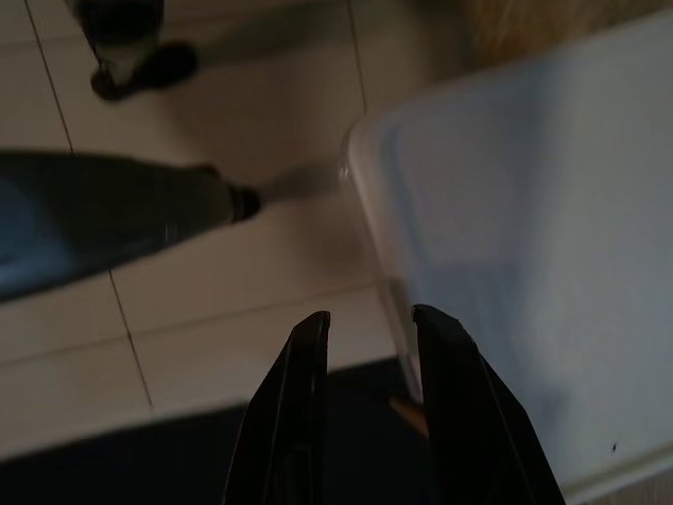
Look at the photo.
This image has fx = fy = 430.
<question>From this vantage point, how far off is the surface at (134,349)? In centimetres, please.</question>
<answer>86.0</answer>
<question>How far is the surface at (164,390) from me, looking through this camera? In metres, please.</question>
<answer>0.877</answer>
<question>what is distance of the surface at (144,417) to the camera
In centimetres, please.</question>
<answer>88.4</answer>
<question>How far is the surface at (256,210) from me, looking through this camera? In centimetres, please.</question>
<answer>82.7</answer>
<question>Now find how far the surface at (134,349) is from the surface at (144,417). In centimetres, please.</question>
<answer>14.7</answer>
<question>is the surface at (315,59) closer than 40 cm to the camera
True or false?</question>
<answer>False.</answer>
